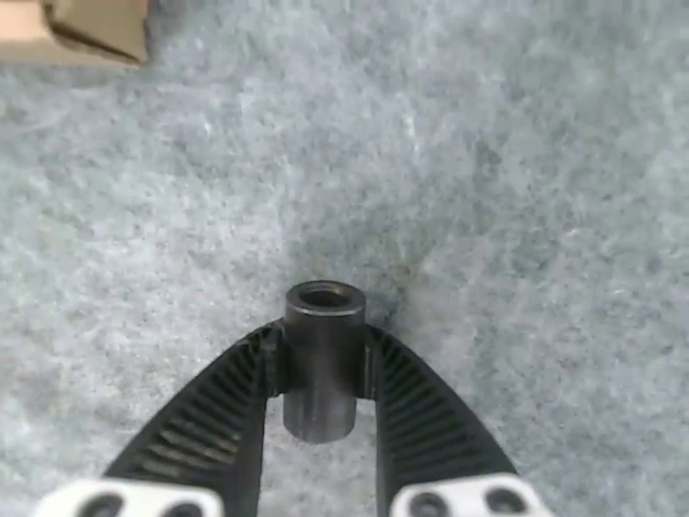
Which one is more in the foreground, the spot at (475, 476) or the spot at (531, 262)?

Looks like the spot at (475, 476).

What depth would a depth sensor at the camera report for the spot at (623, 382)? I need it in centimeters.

13.4 centimeters or so.

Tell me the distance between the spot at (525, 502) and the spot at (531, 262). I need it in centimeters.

approx 6.6 centimeters

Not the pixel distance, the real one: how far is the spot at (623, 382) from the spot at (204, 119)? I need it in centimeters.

My estimate is 13.0 centimeters.

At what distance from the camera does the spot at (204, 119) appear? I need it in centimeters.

Estimated at 11.5 centimeters.

